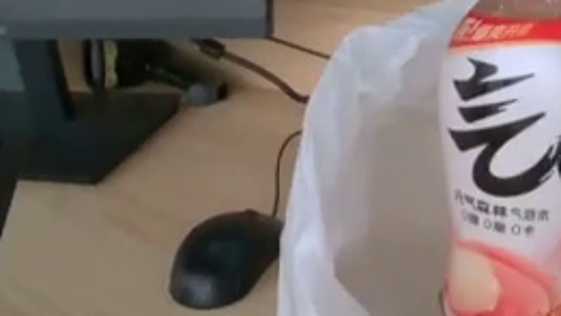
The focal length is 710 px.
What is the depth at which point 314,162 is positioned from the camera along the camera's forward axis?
325 millimetres

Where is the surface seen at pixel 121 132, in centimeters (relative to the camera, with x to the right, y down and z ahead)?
(-15.8, -2.5, 68.8)

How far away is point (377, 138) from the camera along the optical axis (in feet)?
1.16

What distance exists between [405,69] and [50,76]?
42.3cm

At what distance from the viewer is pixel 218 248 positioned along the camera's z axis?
44.3cm

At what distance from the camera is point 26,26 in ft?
2.03

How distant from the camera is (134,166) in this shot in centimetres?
63.6

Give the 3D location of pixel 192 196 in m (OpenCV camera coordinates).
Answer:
(-0.073, 0.033, 0.577)

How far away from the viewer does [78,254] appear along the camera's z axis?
1.618 ft

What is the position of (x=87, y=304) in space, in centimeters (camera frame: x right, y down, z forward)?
(-12.2, 9.3, 43.5)

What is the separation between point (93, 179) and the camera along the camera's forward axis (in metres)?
0.60

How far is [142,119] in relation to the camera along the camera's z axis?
712mm

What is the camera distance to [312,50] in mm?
664
